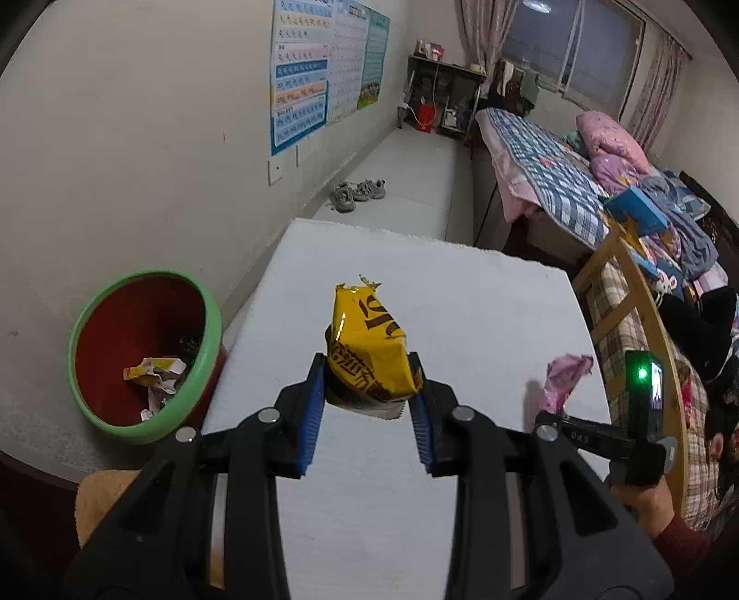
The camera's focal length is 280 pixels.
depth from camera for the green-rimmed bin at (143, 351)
~14.6 in
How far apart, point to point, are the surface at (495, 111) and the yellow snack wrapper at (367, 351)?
~88.0 in
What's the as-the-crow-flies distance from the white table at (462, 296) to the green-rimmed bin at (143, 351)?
~21.2 in
